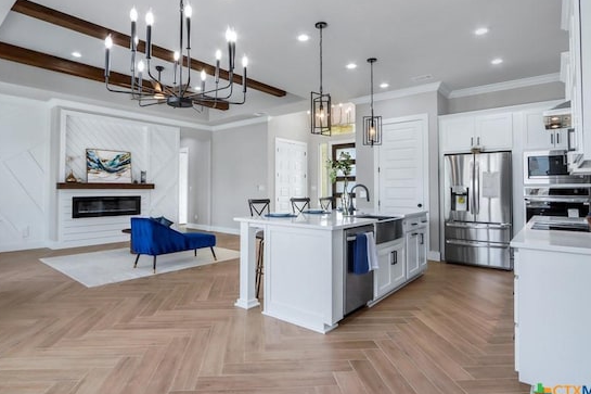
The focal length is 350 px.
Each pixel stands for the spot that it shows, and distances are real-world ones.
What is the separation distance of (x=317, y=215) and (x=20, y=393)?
278 centimetres

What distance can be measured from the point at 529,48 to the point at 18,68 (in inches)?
285

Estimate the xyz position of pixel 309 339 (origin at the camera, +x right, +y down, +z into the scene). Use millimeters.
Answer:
(103, 1081, 2744)

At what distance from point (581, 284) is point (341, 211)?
265cm

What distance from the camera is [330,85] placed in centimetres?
570

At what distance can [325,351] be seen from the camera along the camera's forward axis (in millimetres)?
2552

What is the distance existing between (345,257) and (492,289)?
7.35 feet

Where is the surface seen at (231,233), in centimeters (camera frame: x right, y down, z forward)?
(-155, 88, 847)

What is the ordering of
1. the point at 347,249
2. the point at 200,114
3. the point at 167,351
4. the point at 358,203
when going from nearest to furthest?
the point at 167,351
the point at 347,249
the point at 358,203
the point at 200,114

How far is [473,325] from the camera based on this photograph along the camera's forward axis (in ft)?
10.2

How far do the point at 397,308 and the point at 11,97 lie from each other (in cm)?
701

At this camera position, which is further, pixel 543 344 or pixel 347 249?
pixel 347 249

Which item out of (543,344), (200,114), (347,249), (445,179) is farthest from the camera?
(200,114)

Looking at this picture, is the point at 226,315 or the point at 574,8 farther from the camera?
the point at 226,315

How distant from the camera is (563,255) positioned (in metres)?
1.98

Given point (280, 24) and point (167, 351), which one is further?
point (280, 24)

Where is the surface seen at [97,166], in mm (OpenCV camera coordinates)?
(-3957, -607, 6819)

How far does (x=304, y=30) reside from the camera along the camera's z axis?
371 cm

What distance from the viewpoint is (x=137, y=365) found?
230cm

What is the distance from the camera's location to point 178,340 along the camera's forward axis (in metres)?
2.69

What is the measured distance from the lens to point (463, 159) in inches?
211

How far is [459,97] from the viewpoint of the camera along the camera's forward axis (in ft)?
20.0

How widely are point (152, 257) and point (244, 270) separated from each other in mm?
2815
